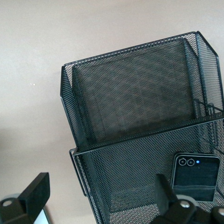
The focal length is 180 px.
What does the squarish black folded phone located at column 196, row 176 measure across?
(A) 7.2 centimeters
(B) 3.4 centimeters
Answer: A
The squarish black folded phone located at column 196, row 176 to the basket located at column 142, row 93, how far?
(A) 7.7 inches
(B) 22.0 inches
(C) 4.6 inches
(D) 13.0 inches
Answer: A
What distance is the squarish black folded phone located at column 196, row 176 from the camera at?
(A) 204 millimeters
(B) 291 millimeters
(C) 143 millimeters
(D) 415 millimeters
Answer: B
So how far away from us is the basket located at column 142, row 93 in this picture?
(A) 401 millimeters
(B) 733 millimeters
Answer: A
